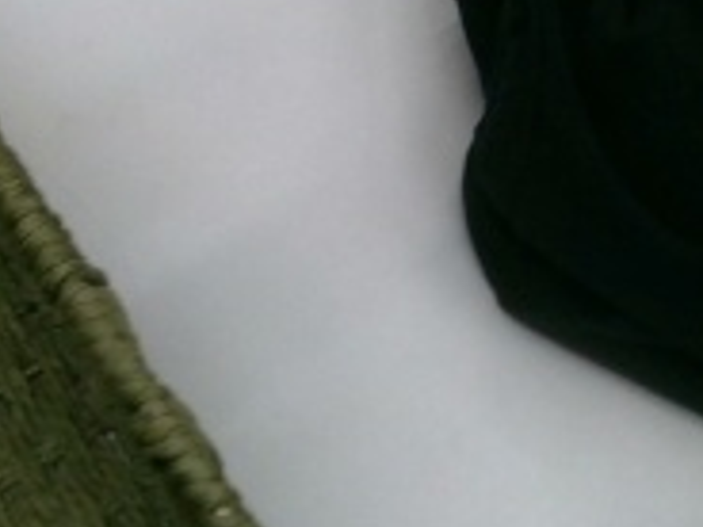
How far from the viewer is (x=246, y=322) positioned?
0.255 meters

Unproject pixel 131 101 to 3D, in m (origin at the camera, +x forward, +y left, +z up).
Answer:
(0.291, 0.080, 0.059)

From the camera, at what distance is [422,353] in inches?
10.18

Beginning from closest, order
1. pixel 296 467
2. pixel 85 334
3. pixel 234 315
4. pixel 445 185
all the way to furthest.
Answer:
1. pixel 85 334
2. pixel 296 467
3. pixel 234 315
4. pixel 445 185

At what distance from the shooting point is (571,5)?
0.823ft

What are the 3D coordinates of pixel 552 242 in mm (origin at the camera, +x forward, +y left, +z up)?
(251, -57, 6)

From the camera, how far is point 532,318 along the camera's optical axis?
0.268m

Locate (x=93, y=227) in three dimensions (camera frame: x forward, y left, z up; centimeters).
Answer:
(26.4, 8.5, 1.2)

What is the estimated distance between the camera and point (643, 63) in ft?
0.766

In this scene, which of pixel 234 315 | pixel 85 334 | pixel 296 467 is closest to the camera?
pixel 85 334

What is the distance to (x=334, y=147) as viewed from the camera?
11.53 inches

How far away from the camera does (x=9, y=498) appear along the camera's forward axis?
215mm

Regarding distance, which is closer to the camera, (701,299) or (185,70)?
(701,299)

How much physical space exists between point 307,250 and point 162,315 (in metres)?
0.052

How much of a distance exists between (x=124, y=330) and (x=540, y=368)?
0.164m

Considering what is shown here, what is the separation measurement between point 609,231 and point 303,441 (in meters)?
0.104

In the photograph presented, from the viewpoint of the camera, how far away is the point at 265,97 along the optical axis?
300mm

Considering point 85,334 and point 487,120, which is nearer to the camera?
point 85,334

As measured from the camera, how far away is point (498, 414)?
0.253 meters

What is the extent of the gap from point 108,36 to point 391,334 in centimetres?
15.7

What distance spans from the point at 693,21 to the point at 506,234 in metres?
0.078

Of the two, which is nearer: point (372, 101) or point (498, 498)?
point (498, 498)

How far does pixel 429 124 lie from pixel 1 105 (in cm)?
15.5
